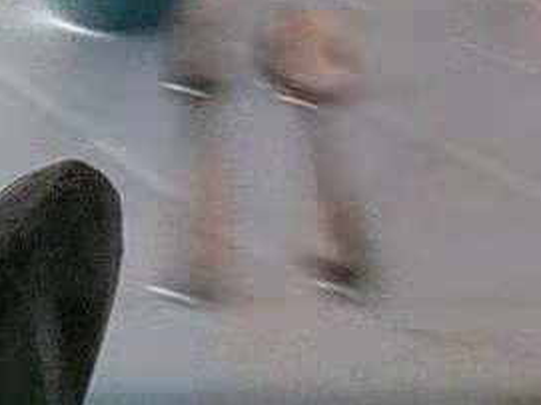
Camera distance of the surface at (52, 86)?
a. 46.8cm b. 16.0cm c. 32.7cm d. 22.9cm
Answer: c
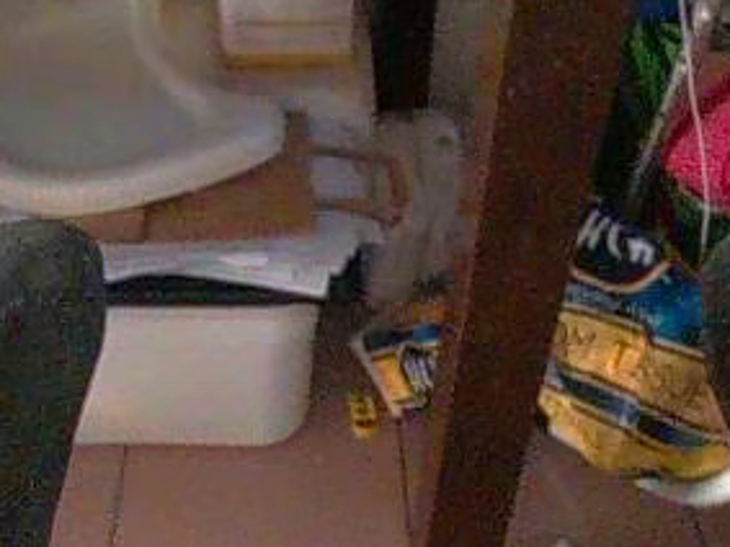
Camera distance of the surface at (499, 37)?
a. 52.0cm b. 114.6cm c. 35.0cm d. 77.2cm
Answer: a
